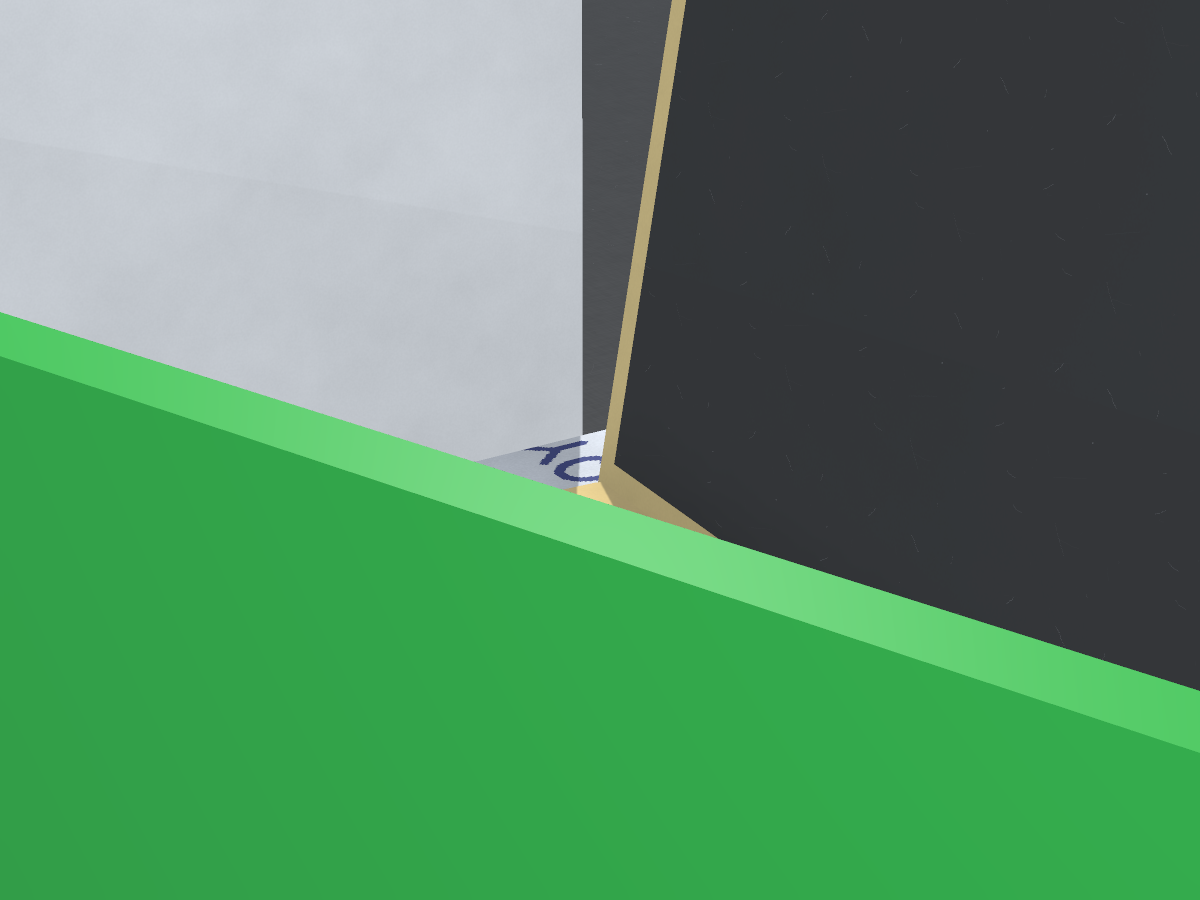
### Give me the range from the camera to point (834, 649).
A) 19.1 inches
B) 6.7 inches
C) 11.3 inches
C

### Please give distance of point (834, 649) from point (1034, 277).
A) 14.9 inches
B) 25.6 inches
A

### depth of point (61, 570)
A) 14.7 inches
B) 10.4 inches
A

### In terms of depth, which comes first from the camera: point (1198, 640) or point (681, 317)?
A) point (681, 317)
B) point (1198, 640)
B

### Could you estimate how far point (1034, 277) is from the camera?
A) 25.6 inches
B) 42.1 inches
A

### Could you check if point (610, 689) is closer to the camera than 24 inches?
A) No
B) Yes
B

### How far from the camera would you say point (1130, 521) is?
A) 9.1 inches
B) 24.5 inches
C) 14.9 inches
B

